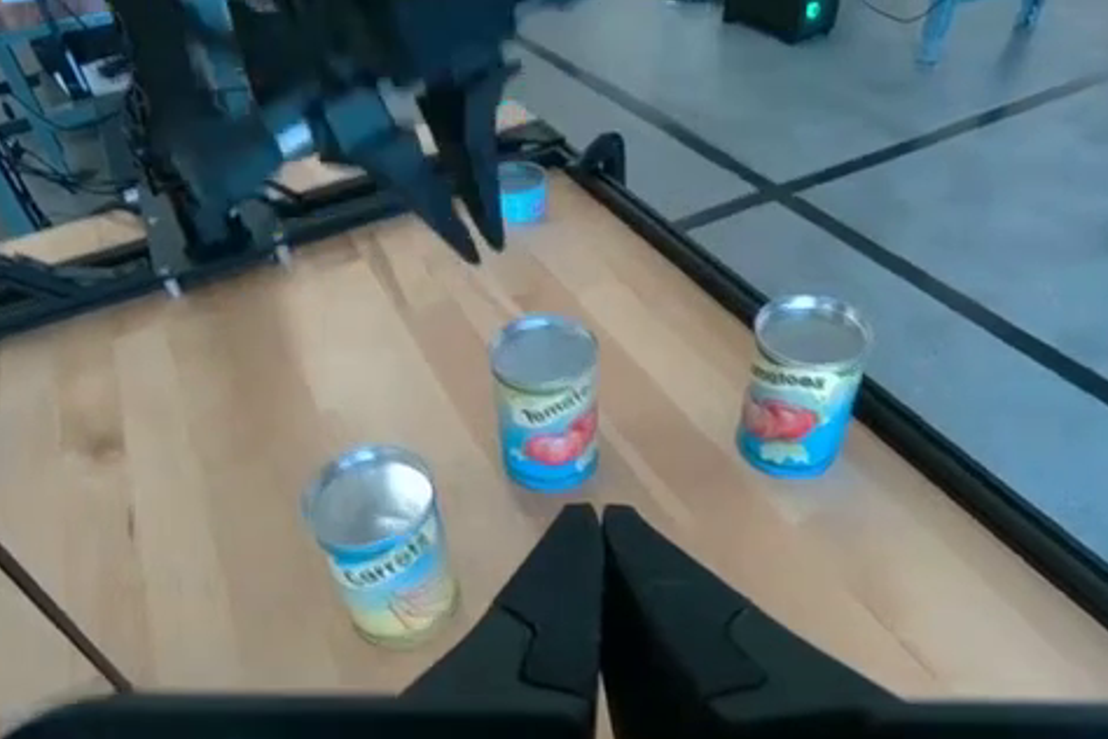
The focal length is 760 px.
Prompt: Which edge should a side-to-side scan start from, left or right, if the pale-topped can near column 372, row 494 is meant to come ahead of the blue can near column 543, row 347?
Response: left

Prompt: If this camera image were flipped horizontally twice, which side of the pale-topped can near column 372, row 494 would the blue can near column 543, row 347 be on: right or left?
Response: right

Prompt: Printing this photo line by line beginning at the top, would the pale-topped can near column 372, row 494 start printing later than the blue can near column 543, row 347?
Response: yes

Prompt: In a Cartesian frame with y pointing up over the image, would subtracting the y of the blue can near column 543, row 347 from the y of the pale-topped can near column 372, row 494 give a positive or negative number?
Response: negative

